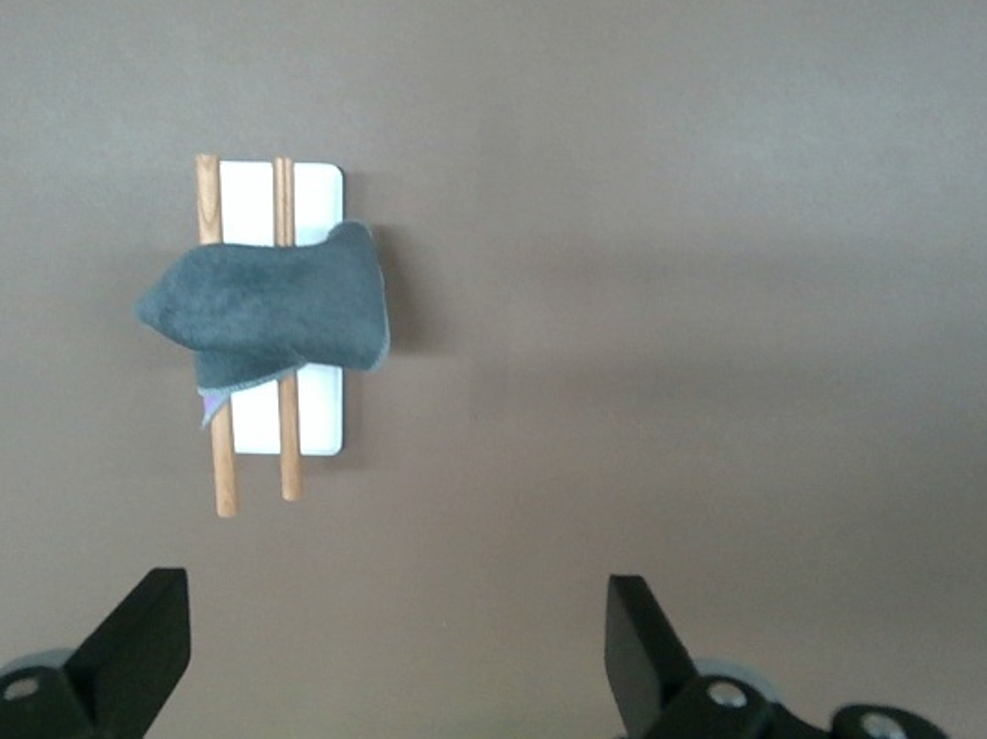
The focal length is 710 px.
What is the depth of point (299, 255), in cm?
45.0
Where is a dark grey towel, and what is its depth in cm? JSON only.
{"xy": [262, 311], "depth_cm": 44.3}
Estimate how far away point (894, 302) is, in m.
0.586
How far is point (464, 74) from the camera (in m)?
0.549
